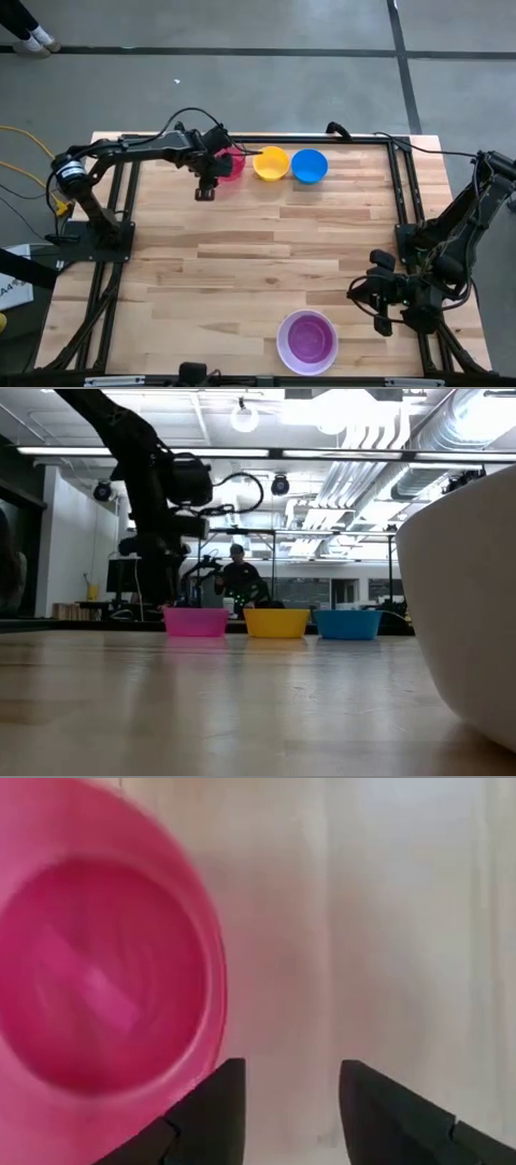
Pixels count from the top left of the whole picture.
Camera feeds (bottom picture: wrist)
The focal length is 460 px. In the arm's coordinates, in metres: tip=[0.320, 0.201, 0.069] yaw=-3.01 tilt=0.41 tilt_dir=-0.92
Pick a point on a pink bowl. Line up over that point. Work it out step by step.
Pink bowl: pixel (30, 969)
Going straight down, the gripper lands at: (317, 1062)
Error right in the picture ~ -0.107 m
Error up in the picture ~ 0.034 m
Picture right, in the arm's axes = (cos(yaw), sin(yaw)) = (cos(-3.01), sin(-3.01)) = (-0.991, -0.131)
Picture up, in the arm's axes = (-sin(yaw), cos(yaw)) = (0.131, -0.991)
Move = error right * picture right + error up * picture up = -0.107 * (-0.991, -0.131) + 0.034 * (0.131, -0.991) = (0.110, -0.020) m
Goal = tip + move = (0.320, 0.201) + (0.110, -0.020) = (0.430, 0.181) m
Distance to move = sqrt(0.110**2 + (-0.020)**2) = 0.112 m
Lined up before moving (within 0.02 m)? 0.112 >= 0.02, so no
